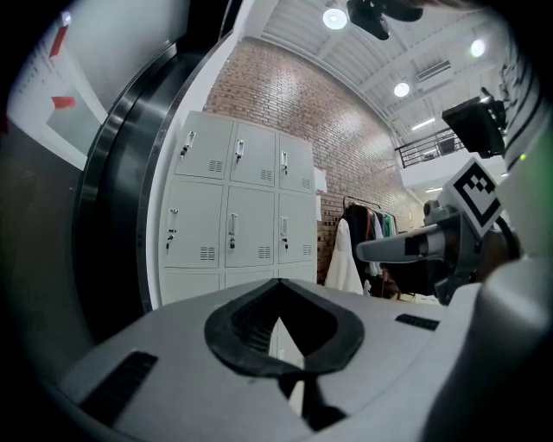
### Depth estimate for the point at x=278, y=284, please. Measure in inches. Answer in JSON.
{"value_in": 3.9}

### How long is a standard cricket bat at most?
A cricket bat may be at most about 96.5 cm (38 inches) long.

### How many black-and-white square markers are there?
There is one black-and-white square marker.

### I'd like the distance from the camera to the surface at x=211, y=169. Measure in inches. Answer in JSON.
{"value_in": 24.0}

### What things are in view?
Lockers, brick wall, clothes rack, ceiling lights, black-and-white marker, gripper

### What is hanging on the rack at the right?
Clothes are hanging on the rack.

